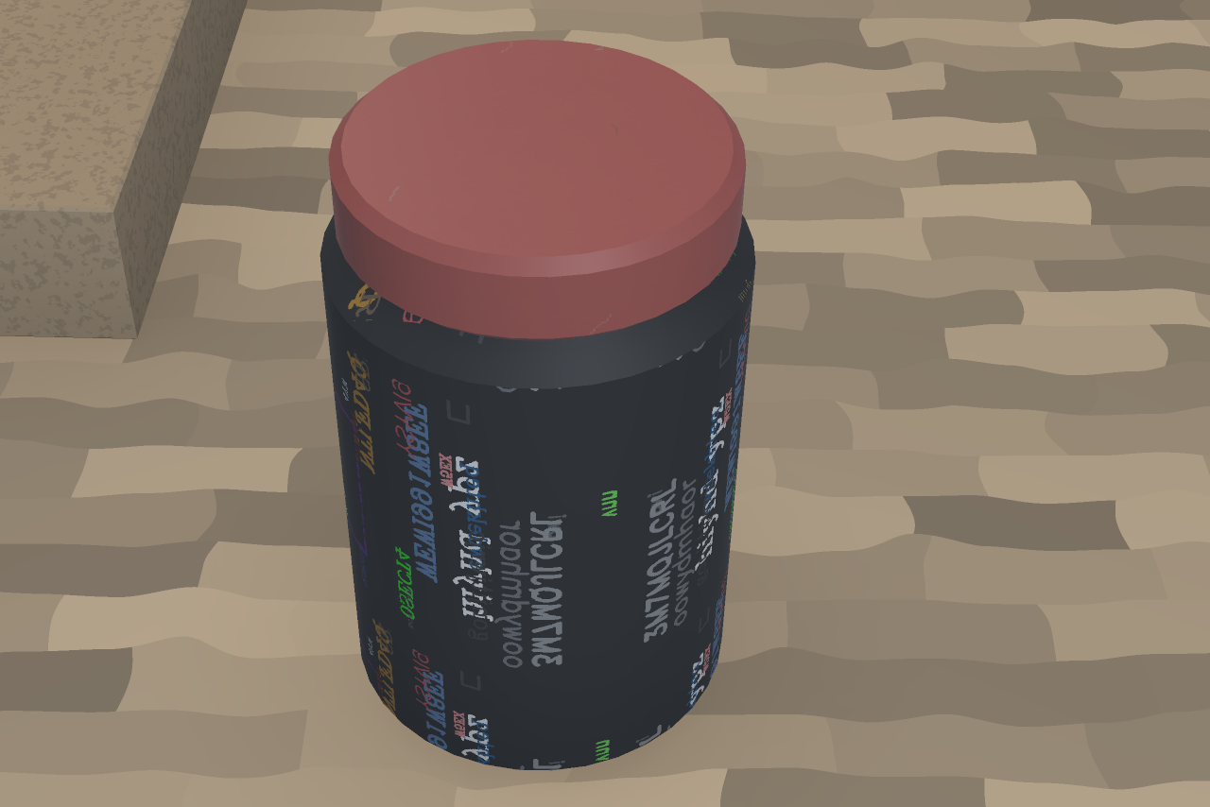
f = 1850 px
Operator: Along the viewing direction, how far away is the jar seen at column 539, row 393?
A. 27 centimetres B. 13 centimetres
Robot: A.
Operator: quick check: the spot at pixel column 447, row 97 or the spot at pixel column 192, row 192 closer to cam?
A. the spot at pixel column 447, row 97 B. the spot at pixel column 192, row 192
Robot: A.
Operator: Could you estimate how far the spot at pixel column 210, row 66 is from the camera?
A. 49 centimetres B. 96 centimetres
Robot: A.
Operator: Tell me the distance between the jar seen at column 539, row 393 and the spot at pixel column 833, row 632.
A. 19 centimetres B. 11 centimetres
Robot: B.
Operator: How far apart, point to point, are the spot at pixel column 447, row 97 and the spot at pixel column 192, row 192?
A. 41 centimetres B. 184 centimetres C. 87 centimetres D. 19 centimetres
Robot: D.
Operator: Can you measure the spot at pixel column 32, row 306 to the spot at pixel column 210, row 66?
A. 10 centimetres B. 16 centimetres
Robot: A.
